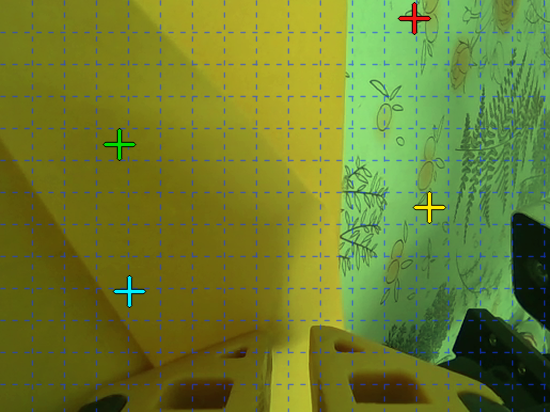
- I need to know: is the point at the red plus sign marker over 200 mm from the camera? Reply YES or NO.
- NO
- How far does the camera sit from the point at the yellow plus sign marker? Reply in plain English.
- It's about 163 mm away.
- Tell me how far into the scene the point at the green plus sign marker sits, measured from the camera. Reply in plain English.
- I'd say 62 mm.
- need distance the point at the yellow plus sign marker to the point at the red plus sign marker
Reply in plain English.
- roughly 73 mm
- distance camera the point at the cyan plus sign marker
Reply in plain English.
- Approximately 69 mm.
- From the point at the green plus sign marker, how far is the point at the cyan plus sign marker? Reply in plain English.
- My estimate is 24 mm.
